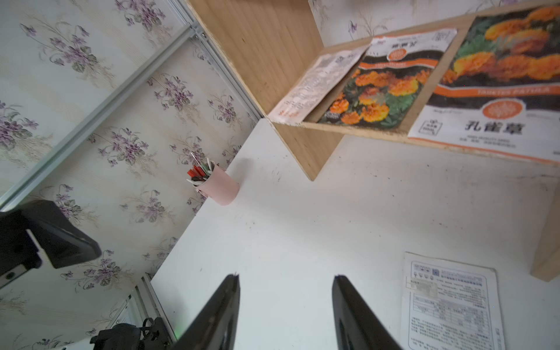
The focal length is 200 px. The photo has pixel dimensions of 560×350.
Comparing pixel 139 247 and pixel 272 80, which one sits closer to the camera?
pixel 272 80

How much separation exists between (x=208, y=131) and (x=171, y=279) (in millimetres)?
496

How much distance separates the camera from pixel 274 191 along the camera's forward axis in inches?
22.63

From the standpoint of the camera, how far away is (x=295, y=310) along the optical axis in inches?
14.44

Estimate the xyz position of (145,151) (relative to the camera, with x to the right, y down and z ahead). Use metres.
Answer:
(-0.451, -0.068, 0.646)

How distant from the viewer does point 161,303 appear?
0.562 meters

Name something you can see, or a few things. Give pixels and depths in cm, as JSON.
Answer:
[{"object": "orange-flower bag", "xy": [496, 91], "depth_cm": 17.6}]

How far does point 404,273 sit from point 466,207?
0.471ft

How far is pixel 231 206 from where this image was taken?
645 mm

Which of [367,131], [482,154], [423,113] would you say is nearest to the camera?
[482,154]

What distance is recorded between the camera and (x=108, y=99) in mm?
541

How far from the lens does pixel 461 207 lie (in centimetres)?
32.3

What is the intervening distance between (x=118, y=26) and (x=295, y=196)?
2.216 feet

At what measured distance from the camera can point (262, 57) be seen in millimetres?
343

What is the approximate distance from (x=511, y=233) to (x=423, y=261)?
118 mm

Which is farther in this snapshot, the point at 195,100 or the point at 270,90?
the point at 195,100

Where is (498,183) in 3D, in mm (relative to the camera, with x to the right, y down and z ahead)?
(350, 14, 316)

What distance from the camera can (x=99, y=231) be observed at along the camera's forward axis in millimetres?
591
